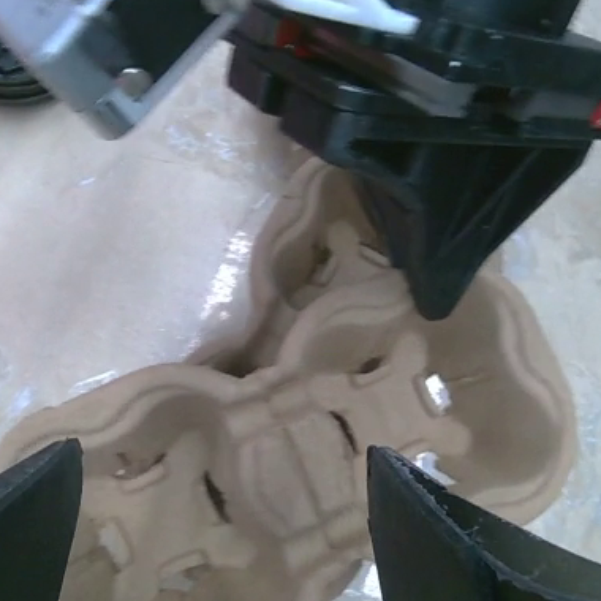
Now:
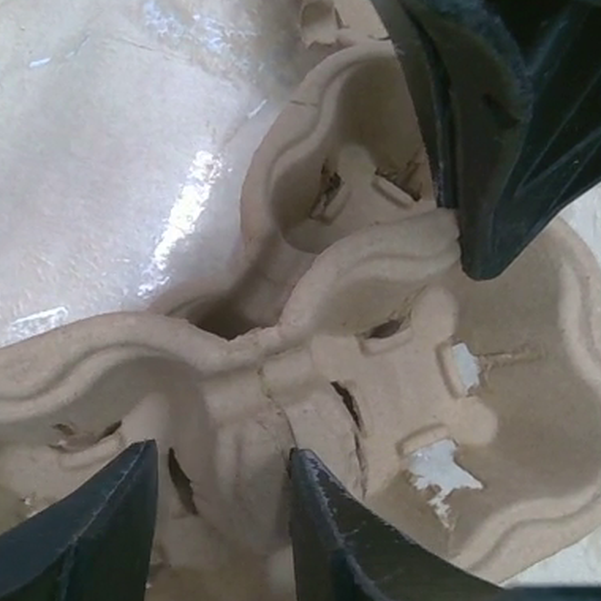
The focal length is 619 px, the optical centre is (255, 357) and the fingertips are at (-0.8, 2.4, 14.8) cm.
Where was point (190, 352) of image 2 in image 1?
[213, 388]
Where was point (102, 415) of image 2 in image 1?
[151, 446]
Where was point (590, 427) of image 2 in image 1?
[536, 429]
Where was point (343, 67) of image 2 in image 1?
[320, 167]
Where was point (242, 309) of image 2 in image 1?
[255, 360]
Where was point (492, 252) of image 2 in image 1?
[437, 298]
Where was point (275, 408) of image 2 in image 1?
[280, 426]
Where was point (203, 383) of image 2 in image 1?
[224, 411]
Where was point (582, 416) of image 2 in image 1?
[529, 421]
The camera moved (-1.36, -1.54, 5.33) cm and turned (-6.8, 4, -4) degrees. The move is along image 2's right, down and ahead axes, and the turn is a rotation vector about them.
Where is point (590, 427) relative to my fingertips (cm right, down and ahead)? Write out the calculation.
Same point in image 1: (536, 429)
Lens distortion: small
With the camera's turn undone = (536, 429) rotated by (6.8, -4, 4) degrees = (480, 371)
Shift in x = 480 - 590 = -110 px
Pixels from centre = 480 - 255 = 225 px
Depth = (focal length * move right - pixels from centre * move ahead) / shift = (619 * (-1.36) - 225 * 5.33) / (-110) = (-841.84 - 1199.25) / (-110) = -2041.09 / (-110) = 18.6 cm
Right of the camera = (x - centre x) * depth / focal length = (590 - 255) * 18.6 / 619 = 10.1 cm
Down from the camera = (y - centre y) * depth / focal length = (427 - 357) * 18.6 / 619 = 2.1 cm
From the fingertips = (right, down, depth) - fingertips = (10.1, 2.1, 18.6) - (-0.8, 2.4, 14.8) = (10.9, -0.3, 3.8) cm
Would closing now pinch that exact spot? no
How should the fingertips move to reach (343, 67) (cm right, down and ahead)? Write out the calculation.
Same point in image 1: (320, 167)
Lens distortion: small
With the camera's turn undone = (320, 167) rotated by (6.8, -4, 4) degrees = (295, 88)
Shift in x = 295 - 343 = -48 px
Pixels from centre = 295 - 255 = 40 px
Depth = (focal length * move right - pixels from centre * move ahead) / shift = (619 * (-1.36) - 40 * 5.33) / (-48) = (-841.84 - 213.2) / (-48) = -1055.04 / (-48) = 22.0 cm
Right of the camera: about 3.2 cm
Down from the camera: about -10.5 cm
From the fingertips = (right, down, depth) - fingertips = (3.2, -10.5, 22.0) - (-0.8, 2.4, 14.8) = (4.0, -12.9, 7.2) cm
Would closing now pinch that exact spot? no
